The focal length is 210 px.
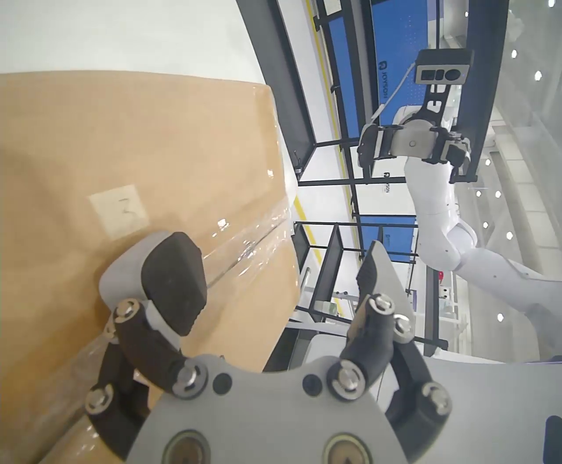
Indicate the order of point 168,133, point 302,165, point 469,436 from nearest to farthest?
1. point 168,133
2. point 469,436
3. point 302,165

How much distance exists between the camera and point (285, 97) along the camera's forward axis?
919mm

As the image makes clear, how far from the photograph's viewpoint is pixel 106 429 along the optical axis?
0.187 feet

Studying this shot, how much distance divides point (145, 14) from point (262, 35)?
0.745m

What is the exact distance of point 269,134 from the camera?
0.177 metres

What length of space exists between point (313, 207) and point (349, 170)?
4.008ft

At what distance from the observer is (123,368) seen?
2.99 inches

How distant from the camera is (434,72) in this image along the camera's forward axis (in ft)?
0.837

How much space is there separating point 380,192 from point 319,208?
1.453 meters

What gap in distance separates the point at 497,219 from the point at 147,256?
5294 millimetres

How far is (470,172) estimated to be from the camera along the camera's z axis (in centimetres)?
67.2

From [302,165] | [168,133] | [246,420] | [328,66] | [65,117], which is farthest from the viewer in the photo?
[328,66]

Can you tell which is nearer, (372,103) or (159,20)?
(159,20)

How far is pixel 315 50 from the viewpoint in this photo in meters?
2.162

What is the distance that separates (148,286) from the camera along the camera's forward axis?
0.078 m

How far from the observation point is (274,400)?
5.1cm

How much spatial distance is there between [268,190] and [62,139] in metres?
0.139

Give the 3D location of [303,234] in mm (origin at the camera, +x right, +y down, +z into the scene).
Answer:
(329, -12, 1982)

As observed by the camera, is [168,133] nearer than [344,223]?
Yes

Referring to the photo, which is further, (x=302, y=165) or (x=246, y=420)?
(x=302, y=165)

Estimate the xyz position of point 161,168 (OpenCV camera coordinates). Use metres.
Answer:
(-0.053, -0.033, 0.103)

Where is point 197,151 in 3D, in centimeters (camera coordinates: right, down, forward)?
(-4.1, -4.9, 12.0)

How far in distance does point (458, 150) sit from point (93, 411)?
372 millimetres
